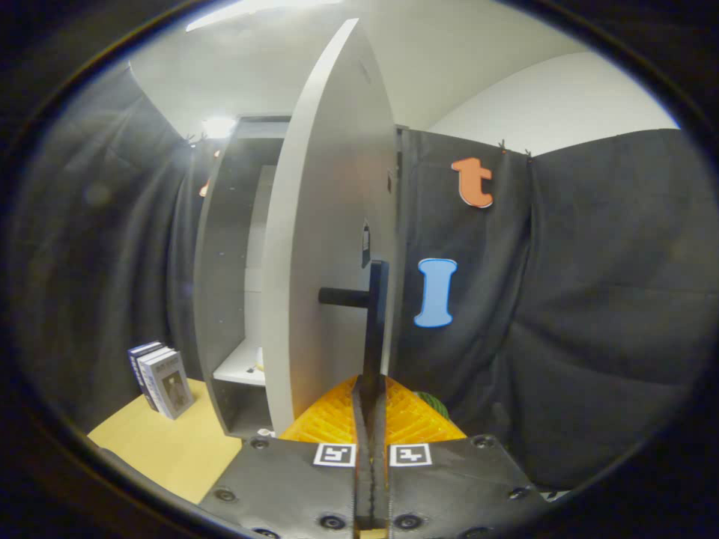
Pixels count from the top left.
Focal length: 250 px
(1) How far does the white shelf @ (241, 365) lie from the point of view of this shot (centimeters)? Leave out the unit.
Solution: 45.1
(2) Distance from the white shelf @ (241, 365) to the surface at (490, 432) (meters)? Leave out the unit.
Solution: 1.173
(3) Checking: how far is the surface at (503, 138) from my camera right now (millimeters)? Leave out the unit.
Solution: 1063
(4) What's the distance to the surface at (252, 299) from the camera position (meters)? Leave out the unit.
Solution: 0.670
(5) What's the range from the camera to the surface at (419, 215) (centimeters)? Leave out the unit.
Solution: 88.9
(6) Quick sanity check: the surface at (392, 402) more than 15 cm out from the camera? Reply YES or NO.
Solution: NO
